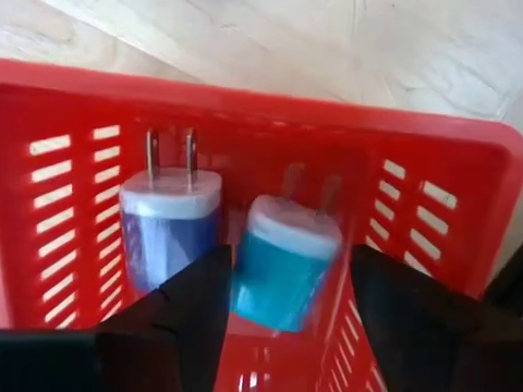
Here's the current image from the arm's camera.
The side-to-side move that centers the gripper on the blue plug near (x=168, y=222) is 3.6 centimeters left.
